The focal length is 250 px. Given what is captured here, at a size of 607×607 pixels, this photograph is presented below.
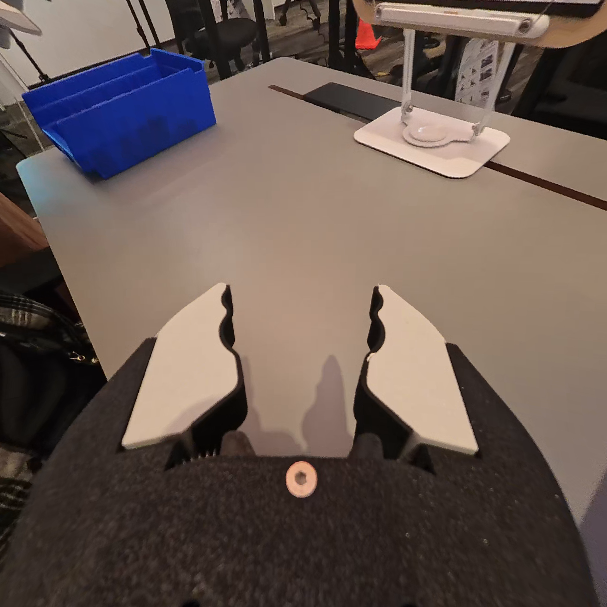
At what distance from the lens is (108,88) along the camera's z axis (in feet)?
1.80

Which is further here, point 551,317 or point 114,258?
point 114,258

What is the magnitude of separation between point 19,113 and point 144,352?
482.9 cm

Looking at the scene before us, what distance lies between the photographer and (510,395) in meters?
0.22

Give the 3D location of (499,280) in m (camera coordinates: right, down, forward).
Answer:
(0.220, -0.026, 0.286)

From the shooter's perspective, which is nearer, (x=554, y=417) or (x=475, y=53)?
(x=554, y=417)

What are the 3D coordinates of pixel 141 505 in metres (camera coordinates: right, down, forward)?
(-0.029, 0.036, 0.045)

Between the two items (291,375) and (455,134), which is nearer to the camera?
(291,375)

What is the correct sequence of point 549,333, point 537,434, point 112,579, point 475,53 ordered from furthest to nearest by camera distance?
point 475,53 > point 549,333 > point 537,434 > point 112,579

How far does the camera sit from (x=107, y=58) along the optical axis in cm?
357.3

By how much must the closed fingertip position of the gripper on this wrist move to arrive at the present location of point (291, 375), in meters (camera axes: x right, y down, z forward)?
(-0.012, 0.080, 0.107)

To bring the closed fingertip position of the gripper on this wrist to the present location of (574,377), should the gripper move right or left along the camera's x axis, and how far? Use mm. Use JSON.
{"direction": "right", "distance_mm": 240}

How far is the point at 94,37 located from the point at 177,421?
18.186 feet

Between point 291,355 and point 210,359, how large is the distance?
18.6 cm

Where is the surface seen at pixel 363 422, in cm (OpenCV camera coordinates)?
(1.8, 3.5, 7.6)

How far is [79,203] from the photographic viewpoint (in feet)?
1.47

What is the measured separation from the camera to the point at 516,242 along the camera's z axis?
31.2 centimetres

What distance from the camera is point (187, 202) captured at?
1.379 feet

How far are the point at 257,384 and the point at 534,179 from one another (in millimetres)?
478

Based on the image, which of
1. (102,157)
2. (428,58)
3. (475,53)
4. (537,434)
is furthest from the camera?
(428,58)

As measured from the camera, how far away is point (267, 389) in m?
0.24

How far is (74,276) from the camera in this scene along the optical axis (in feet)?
1.16

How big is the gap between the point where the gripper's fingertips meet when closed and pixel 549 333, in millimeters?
266

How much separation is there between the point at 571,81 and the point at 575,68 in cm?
3.1

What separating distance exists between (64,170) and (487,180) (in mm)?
774

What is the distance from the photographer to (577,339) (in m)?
0.24

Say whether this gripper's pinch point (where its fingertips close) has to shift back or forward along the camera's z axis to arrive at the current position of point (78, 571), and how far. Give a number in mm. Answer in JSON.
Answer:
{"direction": "back", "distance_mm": 105}
